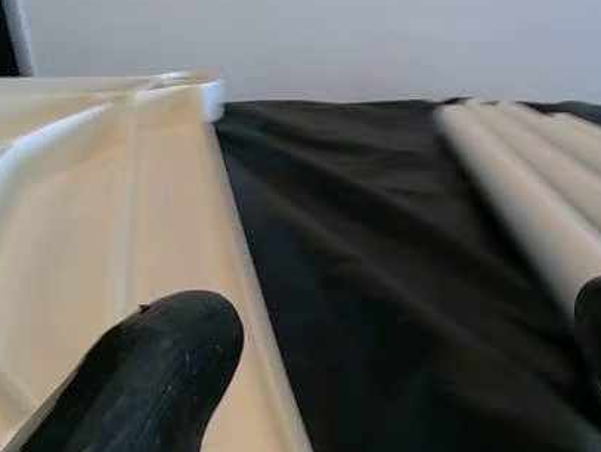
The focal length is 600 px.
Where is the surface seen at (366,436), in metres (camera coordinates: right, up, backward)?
(0.020, -0.063, -0.173)

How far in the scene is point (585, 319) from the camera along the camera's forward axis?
93mm

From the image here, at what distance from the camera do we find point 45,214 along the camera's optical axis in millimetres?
301

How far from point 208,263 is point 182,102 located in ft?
0.942

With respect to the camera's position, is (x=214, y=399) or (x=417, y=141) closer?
(x=214, y=399)

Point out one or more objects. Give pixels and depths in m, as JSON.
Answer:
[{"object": "legs", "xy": [554, 194], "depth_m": 0.336}]

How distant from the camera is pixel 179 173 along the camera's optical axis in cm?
36.1

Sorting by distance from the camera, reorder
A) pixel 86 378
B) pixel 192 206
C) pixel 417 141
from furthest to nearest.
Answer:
pixel 417 141
pixel 192 206
pixel 86 378

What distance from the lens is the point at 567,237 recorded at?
27.2 cm

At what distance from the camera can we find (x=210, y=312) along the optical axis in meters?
0.089

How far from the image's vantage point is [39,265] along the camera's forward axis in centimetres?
25.0

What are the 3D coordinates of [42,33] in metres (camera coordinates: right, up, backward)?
(-0.265, 0.198, -0.639)

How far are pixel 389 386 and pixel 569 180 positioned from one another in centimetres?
23.7

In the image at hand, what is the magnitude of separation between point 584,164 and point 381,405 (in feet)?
0.967

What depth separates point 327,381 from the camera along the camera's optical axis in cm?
19.8

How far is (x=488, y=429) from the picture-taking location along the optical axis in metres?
0.172

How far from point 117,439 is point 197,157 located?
345 millimetres

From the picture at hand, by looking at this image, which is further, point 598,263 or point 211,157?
point 211,157
